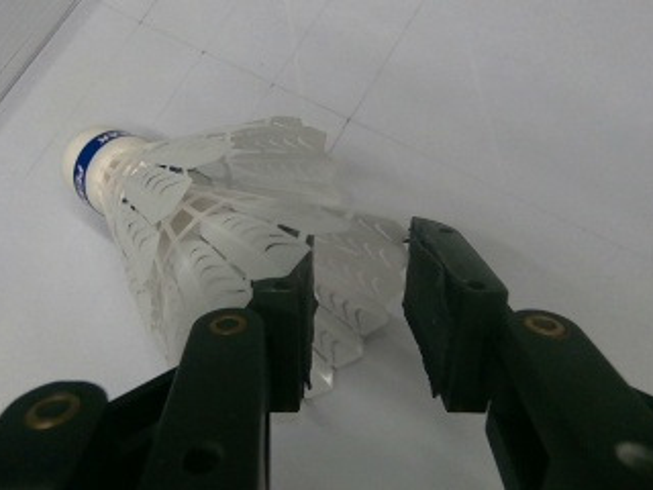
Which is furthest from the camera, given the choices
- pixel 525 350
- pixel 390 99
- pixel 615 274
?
pixel 390 99

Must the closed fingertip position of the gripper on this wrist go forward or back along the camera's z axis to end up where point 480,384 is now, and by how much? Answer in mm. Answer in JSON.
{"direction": "back", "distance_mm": 35}

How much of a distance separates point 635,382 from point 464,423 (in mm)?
48

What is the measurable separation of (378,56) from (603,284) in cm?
10.1

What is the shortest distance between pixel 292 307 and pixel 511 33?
0.13 metres

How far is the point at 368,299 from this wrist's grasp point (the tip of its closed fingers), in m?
0.008

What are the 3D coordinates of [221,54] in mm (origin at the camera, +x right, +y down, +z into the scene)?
(-38, -69, 159)

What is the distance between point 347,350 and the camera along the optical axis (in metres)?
0.13

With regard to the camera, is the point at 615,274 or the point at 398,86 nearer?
the point at 615,274

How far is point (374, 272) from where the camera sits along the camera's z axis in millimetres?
115

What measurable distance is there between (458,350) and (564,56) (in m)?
0.12

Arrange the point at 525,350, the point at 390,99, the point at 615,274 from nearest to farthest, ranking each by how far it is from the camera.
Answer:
the point at 525,350 → the point at 615,274 → the point at 390,99

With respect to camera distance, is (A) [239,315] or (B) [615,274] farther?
(B) [615,274]

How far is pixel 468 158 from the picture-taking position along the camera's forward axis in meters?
0.14

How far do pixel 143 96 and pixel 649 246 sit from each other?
171 millimetres

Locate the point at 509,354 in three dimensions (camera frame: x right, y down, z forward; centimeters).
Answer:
(2.8, 1.7, 6.8)

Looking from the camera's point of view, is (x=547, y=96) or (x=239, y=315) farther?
(x=547, y=96)

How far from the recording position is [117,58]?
16.3 centimetres

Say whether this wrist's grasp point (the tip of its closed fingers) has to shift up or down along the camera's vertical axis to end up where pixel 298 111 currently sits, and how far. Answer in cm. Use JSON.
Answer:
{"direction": "up", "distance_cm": 5.2}

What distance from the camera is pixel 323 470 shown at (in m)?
0.12

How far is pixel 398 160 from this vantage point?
0.466 ft

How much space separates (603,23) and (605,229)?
2.81 inches

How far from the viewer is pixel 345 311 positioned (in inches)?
4.56

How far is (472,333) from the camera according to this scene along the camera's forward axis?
0.07m

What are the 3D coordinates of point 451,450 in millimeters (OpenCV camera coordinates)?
(34, 56, 121)

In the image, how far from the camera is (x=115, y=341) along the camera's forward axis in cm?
13.7

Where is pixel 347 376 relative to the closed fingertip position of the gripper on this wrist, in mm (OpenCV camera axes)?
(-2, 32, 16)
